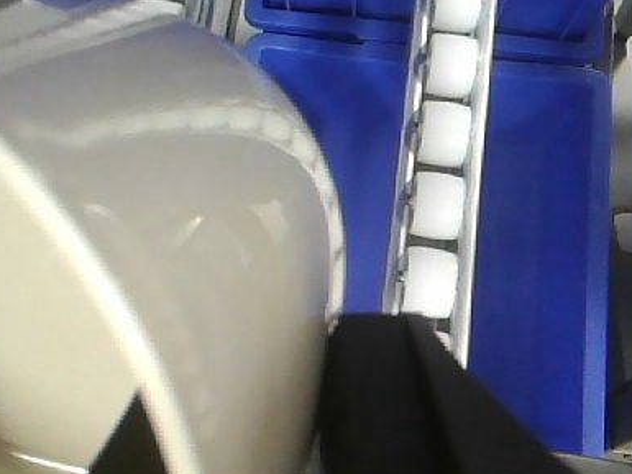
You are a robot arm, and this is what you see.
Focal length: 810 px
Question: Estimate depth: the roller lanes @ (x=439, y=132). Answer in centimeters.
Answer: 37.3 centimeters

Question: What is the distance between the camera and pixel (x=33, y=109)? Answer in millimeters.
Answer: 67 millimeters

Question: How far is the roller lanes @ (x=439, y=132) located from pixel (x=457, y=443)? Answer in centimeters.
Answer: 29.9 centimeters

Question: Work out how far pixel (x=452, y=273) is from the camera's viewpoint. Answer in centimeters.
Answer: 36.3 centimeters

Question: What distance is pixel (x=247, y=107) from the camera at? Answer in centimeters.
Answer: 10.5 centimeters

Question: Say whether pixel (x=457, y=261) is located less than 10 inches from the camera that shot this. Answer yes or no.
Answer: no

